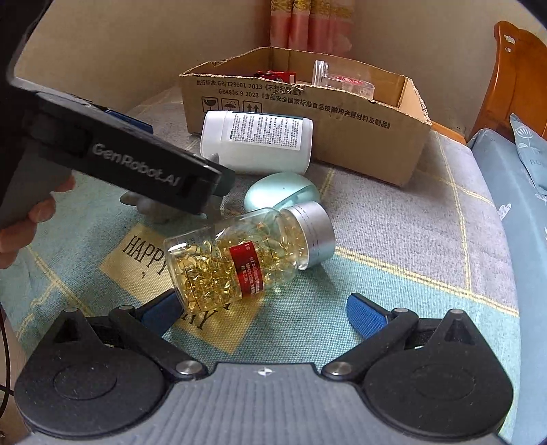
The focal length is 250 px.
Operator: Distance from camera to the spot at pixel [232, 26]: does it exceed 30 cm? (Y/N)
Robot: Y
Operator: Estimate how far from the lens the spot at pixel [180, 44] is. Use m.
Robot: Approximately 0.382 m.
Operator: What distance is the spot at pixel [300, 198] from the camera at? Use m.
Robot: Somewhere near 0.182 m.
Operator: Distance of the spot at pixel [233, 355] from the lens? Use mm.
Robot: The depth is 130 mm.
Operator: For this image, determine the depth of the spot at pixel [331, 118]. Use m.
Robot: It's roughly 0.201 m from the lens.
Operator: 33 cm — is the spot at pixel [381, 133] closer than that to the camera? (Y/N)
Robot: Y
